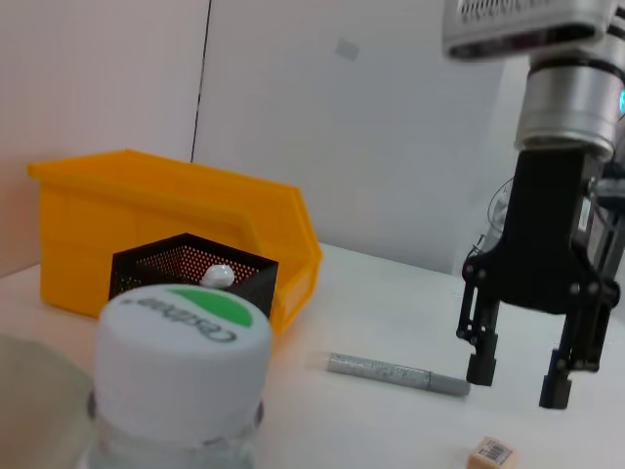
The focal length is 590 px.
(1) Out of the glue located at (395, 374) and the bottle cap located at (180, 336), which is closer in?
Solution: bottle cap
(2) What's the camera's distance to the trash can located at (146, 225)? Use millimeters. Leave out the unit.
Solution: 451
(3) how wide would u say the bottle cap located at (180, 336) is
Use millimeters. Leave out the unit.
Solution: 30
